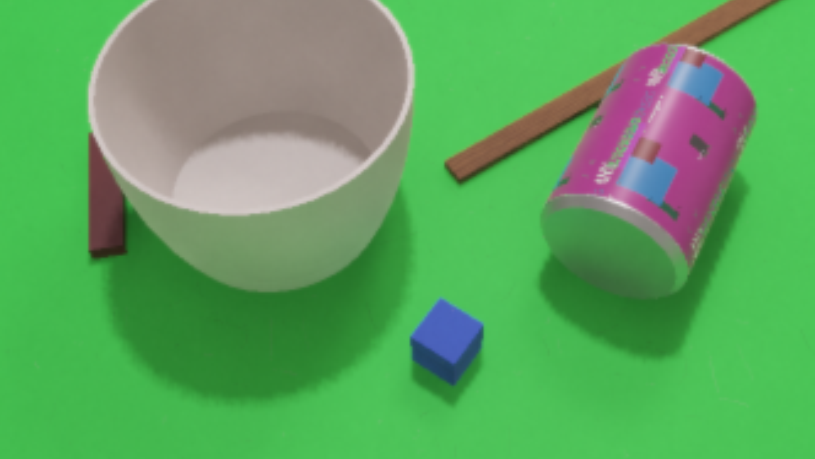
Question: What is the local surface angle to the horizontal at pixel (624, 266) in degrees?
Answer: 90 deg

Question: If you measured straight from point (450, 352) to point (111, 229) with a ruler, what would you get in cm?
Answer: 18.7 centimeters

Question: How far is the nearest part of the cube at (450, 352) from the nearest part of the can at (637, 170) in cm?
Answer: 5.4 centimeters

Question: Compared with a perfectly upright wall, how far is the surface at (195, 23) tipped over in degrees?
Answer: 5 deg

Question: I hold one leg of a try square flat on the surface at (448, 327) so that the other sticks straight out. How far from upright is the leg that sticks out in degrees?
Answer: 0 deg

